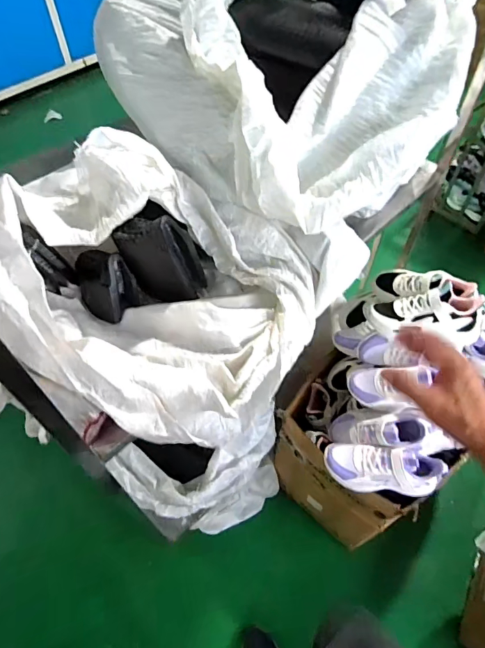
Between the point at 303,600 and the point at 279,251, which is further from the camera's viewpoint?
the point at 303,600

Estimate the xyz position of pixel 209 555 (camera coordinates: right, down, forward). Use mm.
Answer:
(-107, 746, 1301)

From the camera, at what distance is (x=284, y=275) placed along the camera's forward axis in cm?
74.8

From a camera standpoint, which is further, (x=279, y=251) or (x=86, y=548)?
(x=86, y=548)

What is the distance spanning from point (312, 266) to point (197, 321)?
249mm

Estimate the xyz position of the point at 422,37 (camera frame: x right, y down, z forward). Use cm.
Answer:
(29.8, -46.9, 69.1)

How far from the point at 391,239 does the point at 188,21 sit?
4.670ft

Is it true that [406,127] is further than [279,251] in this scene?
No

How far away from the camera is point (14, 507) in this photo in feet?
4.592

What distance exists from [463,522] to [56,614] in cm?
128.1

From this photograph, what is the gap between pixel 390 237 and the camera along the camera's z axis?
6.372ft

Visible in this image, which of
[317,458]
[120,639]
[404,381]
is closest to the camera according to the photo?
[404,381]

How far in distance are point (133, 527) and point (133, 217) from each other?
106.2cm

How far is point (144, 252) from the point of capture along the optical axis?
0.685m

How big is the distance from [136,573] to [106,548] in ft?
0.411

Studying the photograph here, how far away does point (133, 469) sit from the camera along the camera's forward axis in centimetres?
95.0

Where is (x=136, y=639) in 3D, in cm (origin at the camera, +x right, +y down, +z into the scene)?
(-31.3, 93.5, 119.3)

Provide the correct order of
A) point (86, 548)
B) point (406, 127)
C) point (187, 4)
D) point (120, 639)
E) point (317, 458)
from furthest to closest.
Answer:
1. point (86, 548)
2. point (120, 639)
3. point (317, 458)
4. point (187, 4)
5. point (406, 127)

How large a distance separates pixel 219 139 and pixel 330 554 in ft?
4.193

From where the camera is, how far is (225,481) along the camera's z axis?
974mm

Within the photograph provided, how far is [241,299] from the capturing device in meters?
0.761

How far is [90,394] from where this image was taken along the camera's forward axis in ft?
1.988

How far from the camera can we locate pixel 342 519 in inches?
45.18
